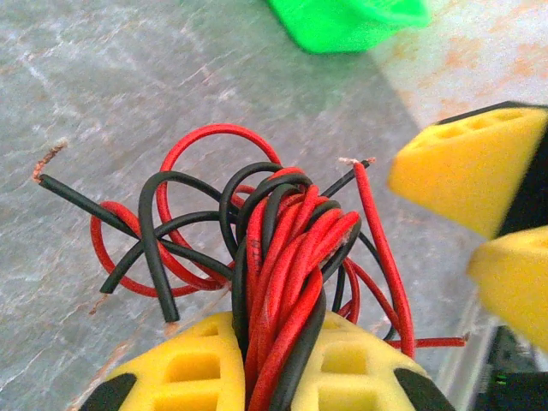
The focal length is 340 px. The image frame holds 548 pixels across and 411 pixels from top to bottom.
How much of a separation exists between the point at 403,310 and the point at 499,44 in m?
0.57

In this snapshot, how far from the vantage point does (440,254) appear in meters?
0.41

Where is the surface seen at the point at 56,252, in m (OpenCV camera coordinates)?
(-0.116, 0.025, 0.181)

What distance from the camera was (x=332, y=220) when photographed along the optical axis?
0.303ft

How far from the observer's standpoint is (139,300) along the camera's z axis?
0.640ft

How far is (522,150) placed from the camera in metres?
0.13

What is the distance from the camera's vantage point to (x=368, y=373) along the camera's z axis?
0.07 metres

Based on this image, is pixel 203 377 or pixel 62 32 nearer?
pixel 203 377

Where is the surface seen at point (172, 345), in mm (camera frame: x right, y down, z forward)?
(-21, 30, 73)

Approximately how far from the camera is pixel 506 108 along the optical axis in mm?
140

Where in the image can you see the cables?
(283, 249)

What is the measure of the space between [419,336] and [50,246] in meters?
0.32

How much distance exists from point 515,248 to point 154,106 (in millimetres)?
250

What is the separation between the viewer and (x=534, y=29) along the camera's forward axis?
468 millimetres

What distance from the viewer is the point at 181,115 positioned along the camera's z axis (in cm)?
27.2

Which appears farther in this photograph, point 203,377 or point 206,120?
point 206,120

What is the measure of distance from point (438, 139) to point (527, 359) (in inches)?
17.44

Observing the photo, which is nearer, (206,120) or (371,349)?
(371,349)
